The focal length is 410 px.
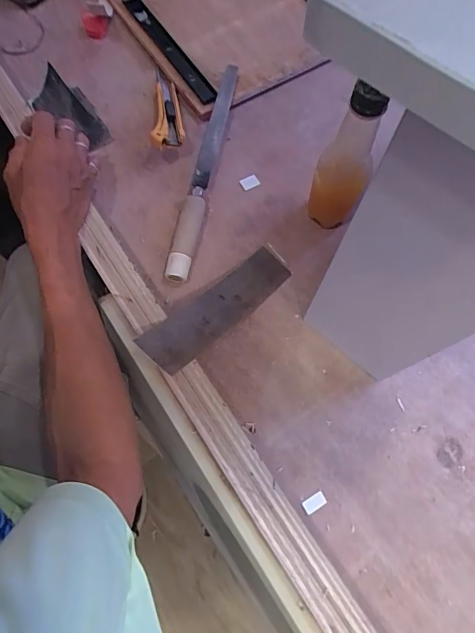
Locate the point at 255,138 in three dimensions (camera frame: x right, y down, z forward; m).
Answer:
(0.025, -0.255, 0.575)

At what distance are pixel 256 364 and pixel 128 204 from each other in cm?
25.6

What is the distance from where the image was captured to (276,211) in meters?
0.531

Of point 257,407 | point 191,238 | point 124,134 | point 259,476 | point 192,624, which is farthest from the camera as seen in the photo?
point 192,624

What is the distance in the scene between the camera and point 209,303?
1.500 feet

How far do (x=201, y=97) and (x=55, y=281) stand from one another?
348mm

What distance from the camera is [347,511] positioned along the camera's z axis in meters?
0.405

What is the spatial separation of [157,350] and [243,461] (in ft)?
0.428

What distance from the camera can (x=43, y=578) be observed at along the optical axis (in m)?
0.211

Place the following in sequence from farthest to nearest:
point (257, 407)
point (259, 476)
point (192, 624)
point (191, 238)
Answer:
1. point (192, 624)
2. point (191, 238)
3. point (257, 407)
4. point (259, 476)

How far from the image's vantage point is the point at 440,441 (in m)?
0.427

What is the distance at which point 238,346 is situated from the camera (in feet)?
1.502

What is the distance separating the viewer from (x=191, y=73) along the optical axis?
1.842 ft

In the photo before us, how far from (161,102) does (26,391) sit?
396mm

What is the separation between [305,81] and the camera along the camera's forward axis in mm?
619

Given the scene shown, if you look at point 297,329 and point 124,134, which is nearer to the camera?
point 297,329

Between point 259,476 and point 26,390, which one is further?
point 26,390

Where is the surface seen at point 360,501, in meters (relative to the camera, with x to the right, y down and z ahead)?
(0.122, 0.183, 0.408)

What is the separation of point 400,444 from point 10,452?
40.4cm

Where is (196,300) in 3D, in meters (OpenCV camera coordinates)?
(-0.046, -0.018, 0.461)

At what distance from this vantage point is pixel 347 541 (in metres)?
0.398

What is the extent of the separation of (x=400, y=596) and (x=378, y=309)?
27.1 centimetres

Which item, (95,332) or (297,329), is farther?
(297,329)
